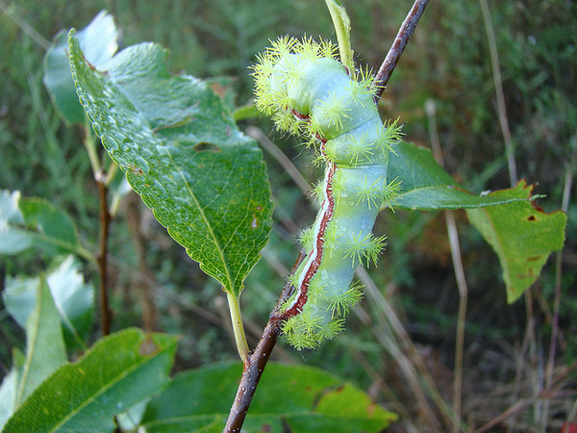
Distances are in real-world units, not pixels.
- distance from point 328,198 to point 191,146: 1.0 inches
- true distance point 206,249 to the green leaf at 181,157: 0.7 inches
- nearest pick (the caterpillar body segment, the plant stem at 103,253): The caterpillar body segment
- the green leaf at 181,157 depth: 4.7 inches
